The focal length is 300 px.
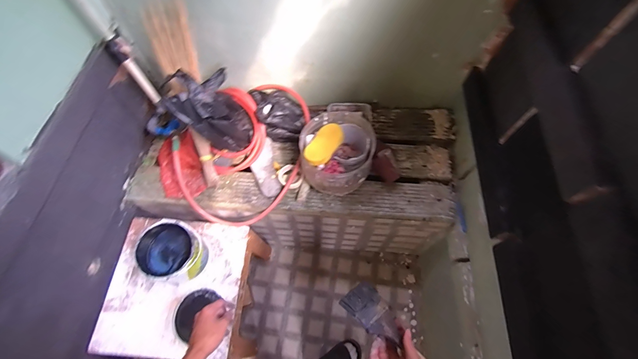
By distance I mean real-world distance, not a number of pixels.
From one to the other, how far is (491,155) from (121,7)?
48.65 inches

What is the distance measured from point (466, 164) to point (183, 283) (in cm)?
110.1

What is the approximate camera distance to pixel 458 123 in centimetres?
119.3

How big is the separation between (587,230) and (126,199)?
4.363ft

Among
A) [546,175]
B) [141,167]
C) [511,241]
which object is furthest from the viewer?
[141,167]

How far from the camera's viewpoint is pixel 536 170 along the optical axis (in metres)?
0.733

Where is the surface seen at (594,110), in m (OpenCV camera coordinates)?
(0.539, -0.134, 0.591)

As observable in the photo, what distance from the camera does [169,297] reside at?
1.048m

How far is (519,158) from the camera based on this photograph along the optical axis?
0.815 m

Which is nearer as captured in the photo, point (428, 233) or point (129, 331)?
point (129, 331)

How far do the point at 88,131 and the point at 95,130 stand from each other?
26 millimetres

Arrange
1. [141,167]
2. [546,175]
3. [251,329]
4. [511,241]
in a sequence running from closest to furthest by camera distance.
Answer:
[546,175]
[511,241]
[141,167]
[251,329]

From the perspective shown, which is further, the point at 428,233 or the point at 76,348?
the point at 428,233

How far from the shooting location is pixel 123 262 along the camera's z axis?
109.4cm

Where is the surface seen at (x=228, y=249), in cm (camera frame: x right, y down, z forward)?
(-33.8, 25.9, 112.5)

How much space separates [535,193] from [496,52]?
497 millimetres

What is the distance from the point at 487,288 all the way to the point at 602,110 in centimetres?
60.2

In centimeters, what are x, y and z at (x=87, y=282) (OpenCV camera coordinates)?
(-76.2, 34.1, 99.9)

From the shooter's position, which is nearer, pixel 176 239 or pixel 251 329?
pixel 176 239

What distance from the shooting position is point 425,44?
1017 mm

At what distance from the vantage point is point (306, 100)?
4.041 ft

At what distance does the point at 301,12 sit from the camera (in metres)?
0.935

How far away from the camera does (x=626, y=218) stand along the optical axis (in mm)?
495
